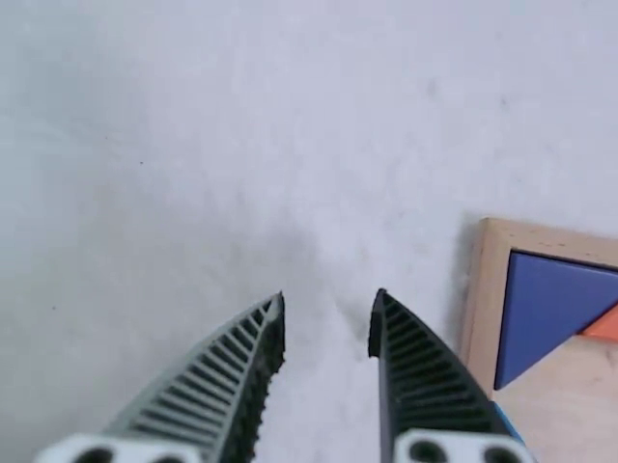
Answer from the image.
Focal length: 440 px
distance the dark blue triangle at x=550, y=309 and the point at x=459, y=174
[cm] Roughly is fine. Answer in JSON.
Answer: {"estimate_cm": 5}
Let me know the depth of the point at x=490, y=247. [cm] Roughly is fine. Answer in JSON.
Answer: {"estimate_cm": 15}
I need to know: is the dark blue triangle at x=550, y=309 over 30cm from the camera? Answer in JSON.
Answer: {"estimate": false}
